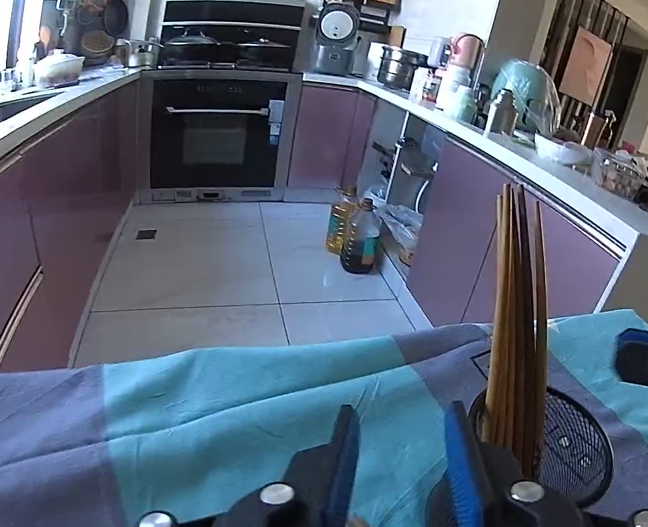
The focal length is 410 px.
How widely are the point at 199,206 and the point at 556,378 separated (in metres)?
2.23

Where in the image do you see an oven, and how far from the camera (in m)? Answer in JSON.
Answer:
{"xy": [216, 138], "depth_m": 2.186}

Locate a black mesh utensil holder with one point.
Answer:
(569, 454)

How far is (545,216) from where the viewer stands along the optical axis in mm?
875

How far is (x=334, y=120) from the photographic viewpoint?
227.7 centimetres

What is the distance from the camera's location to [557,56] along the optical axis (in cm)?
275.1

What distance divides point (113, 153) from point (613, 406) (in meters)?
2.02

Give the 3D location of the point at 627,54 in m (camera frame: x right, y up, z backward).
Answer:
(2.961, 2.331, -2.989)

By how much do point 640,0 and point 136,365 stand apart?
4273mm

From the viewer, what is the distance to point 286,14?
2.24 meters

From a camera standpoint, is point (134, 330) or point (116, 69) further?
point (116, 69)

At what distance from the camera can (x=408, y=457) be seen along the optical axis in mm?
268

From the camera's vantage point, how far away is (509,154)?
99.0cm

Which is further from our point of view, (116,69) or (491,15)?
(116,69)

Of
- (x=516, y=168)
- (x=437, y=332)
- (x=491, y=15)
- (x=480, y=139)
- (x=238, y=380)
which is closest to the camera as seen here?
(x=238, y=380)

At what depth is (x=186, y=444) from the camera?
0.25 m

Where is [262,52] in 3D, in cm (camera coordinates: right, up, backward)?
(-39.8, 120.8, -212.3)

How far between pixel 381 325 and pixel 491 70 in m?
1.24

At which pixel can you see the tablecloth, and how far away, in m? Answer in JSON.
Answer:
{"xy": [82, 447], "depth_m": 0.226}

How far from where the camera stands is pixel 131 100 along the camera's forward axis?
190.5cm
